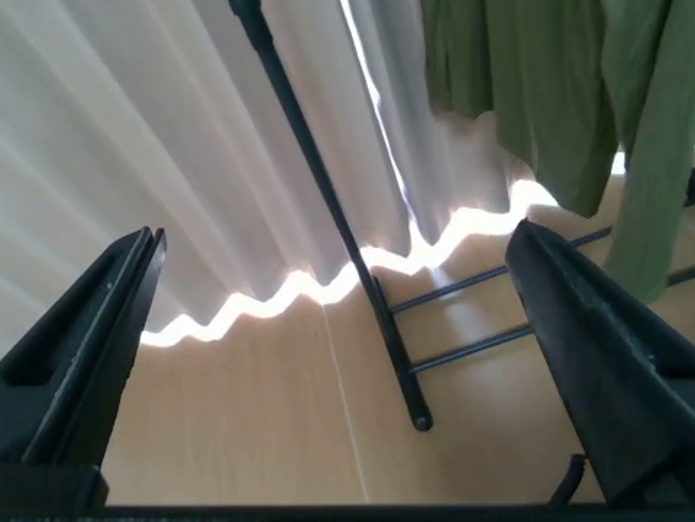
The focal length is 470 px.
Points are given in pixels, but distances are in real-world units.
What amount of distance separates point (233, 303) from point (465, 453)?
0.689 metres

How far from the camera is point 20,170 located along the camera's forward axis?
0.811 meters

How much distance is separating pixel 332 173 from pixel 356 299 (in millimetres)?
342

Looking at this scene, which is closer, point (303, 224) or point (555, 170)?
point (555, 170)

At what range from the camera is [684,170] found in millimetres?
537

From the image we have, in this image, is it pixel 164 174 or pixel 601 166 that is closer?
pixel 601 166

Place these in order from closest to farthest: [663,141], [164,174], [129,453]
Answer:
1. [663,141]
2. [164,174]
3. [129,453]

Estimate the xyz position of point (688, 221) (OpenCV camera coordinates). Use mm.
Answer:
(712, -84, 1058)

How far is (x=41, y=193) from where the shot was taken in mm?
856

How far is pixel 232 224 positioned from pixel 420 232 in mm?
455

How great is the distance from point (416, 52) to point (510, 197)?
19.14 inches

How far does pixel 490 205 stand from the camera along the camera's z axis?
117.1cm

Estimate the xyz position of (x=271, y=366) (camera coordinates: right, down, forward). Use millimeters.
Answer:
(-193, 262, 1167)

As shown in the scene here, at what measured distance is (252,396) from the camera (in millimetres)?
1134

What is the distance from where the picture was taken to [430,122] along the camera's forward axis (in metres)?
0.957

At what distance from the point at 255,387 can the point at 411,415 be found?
1.285 feet

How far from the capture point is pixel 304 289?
126.1 centimetres

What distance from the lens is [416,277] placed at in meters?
1.187

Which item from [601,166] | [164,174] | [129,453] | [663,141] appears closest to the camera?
[663,141]

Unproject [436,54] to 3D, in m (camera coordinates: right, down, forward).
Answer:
(0.146, -0.346, 0.804)

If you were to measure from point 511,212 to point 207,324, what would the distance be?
842 mm

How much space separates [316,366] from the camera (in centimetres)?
113.1

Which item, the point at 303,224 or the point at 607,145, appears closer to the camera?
the point at 607,145
